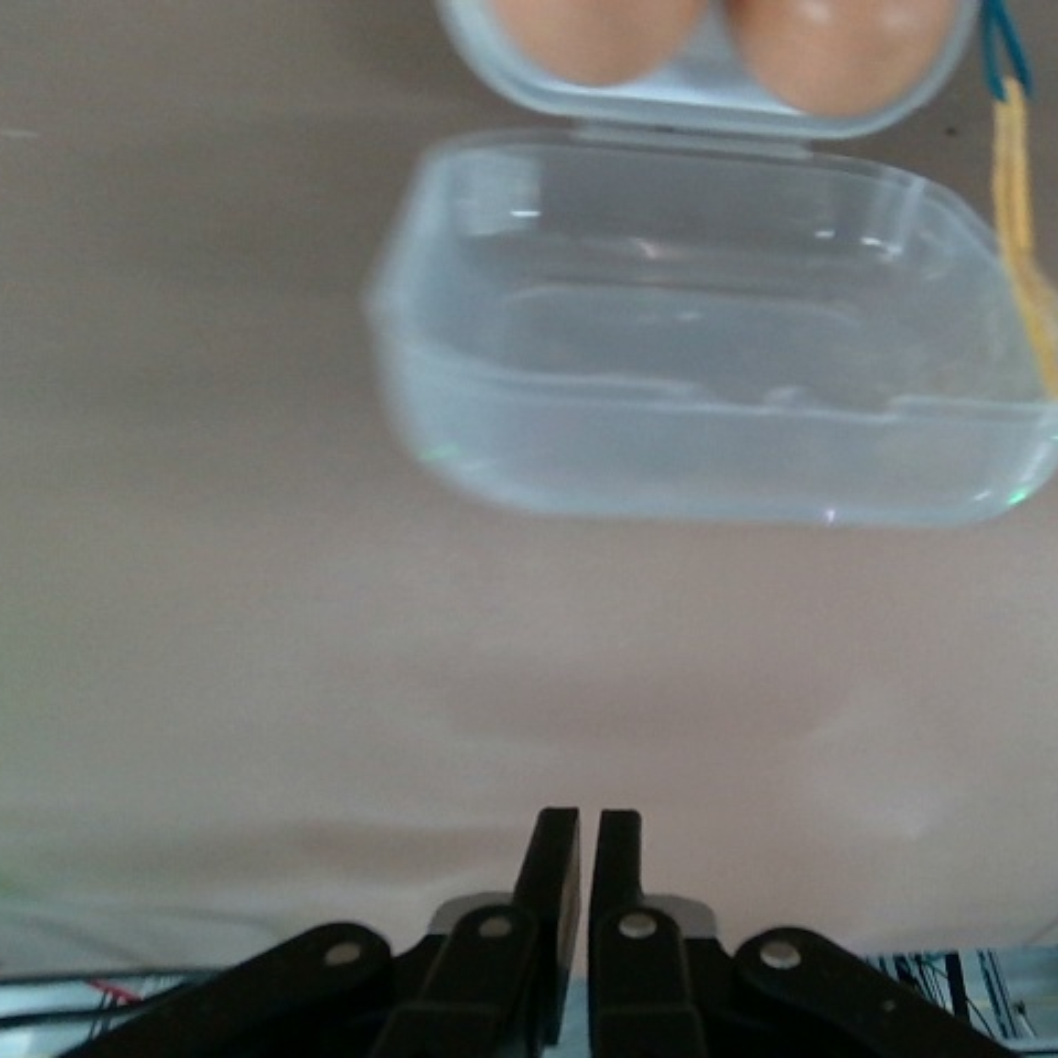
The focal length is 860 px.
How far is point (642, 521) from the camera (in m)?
0.31
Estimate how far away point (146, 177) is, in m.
0.21
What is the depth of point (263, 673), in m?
0.36
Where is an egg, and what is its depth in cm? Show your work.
Position in the image: (836, 56)
Edge pixels: (743, 58), (935, 58)
Apparent size = 935 - 743 = 192 px
Real size ≈ 3.6 cm
Distance = focal length * real size / apparent size = 860 * 3.6 / 192 = 16.1 cm
